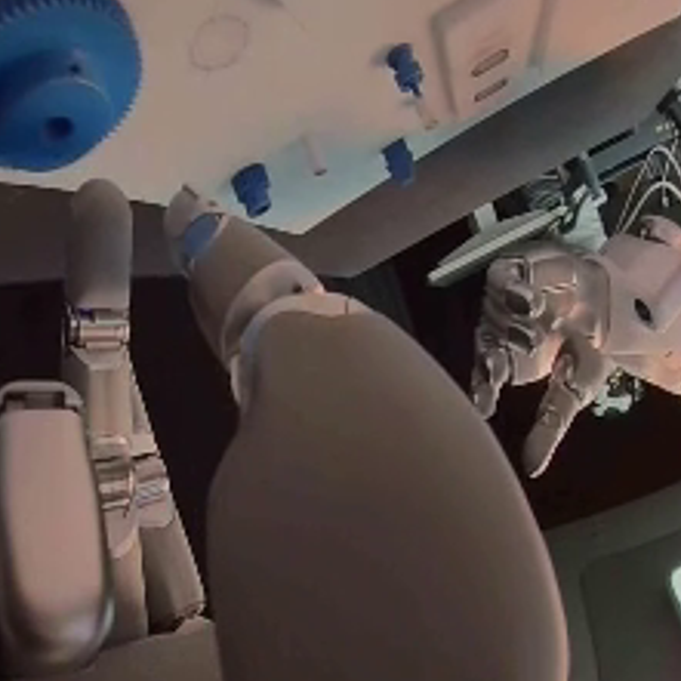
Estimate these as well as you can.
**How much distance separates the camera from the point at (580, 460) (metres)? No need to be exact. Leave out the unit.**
2.71

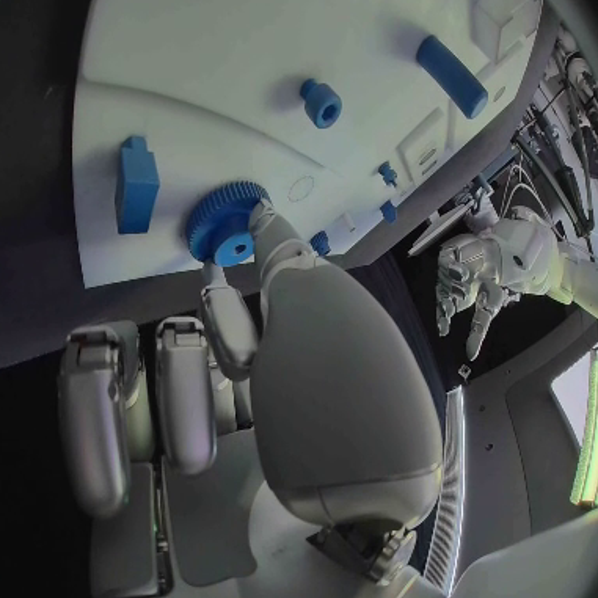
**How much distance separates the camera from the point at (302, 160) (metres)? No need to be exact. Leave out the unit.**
0.13

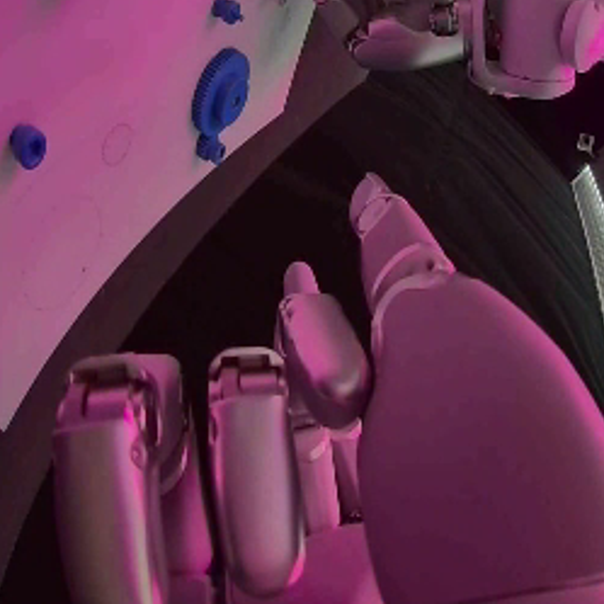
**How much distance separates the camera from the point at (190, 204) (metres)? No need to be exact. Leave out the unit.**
0.34

